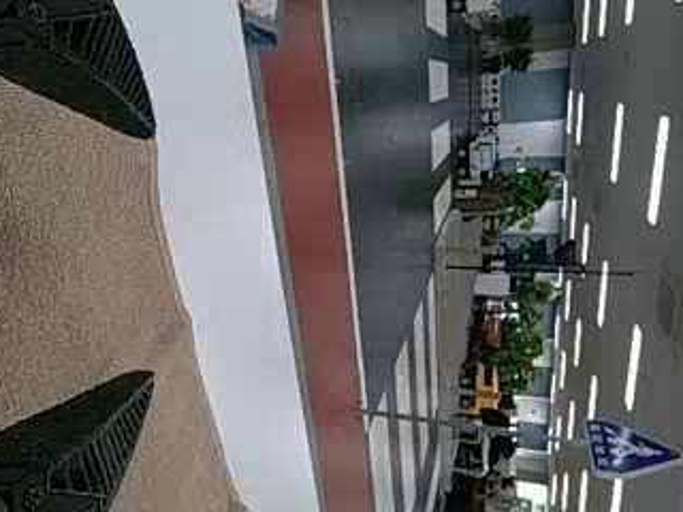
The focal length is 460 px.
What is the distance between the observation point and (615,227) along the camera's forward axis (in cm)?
749.3

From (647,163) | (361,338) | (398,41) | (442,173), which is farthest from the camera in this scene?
(442,173)

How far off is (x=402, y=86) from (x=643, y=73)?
3836 millimetres

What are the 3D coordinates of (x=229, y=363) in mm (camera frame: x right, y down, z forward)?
(-101, 97, 417)

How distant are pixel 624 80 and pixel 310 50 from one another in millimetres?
6761

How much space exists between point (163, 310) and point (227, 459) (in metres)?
0.174

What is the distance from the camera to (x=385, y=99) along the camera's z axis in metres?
4.114

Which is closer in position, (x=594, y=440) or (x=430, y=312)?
(x=594, y=440)

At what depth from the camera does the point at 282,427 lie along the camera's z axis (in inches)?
20.33

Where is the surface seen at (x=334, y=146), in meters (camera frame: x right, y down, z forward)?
(-0.049, -0.711, 2.986)

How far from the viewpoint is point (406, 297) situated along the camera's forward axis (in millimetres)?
5049

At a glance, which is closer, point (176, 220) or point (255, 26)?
point (176, 220)

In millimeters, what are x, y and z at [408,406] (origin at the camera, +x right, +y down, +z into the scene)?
(748, 1679, 5164)

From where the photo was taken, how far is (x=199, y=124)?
0.365 metres

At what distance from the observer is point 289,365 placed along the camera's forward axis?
524 mm

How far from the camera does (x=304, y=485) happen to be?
0.573 meters

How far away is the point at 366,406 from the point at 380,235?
1.432 metres

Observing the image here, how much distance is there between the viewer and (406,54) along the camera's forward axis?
15.982ft

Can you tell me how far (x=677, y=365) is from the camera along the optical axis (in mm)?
4727

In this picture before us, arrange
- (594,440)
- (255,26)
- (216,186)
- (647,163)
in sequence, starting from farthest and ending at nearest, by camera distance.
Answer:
(647,163)
(594,440)
(255,26)
(216,186)

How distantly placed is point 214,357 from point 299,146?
7.322 ft

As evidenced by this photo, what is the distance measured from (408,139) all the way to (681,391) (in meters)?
3.768

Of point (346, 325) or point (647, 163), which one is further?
point (647, 163)
